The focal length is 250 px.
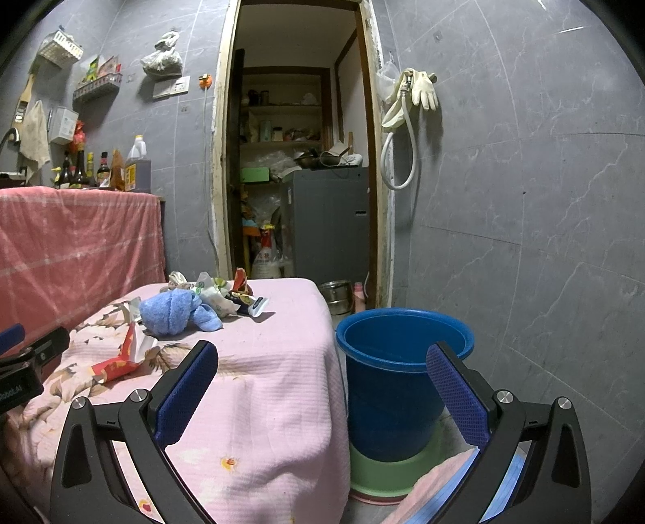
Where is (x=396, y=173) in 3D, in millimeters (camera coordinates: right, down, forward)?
(329, -395, 1032)

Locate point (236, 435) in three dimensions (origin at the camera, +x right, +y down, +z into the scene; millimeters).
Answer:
(-72, 146, 165)

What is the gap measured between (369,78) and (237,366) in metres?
1.30

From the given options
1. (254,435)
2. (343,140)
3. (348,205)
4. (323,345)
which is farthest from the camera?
(343,140)

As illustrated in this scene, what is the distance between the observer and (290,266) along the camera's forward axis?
1602 mm

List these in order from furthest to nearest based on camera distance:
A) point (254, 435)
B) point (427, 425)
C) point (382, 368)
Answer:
point (427, 425), point (382, 368), point (254, 435)

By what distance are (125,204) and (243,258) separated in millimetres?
1305

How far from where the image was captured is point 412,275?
1.12 m

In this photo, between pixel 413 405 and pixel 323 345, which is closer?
pixel 323 345

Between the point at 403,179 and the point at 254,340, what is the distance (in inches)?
38.51

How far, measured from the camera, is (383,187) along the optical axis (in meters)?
1.06

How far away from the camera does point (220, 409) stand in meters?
0.19

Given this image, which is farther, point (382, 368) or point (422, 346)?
point (422, 346)

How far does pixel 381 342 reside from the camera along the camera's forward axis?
566mm

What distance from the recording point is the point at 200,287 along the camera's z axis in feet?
1.10

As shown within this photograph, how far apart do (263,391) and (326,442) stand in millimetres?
86

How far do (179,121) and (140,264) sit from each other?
61.8 cm

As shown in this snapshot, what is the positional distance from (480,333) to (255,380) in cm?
75.6

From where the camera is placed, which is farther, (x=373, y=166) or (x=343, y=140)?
(x=343, y=140)

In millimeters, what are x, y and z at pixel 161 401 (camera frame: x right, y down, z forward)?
(-53, 46, 60)

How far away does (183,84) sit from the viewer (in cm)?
74.0

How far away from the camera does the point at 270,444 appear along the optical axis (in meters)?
0.17

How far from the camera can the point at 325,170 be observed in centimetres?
135.5
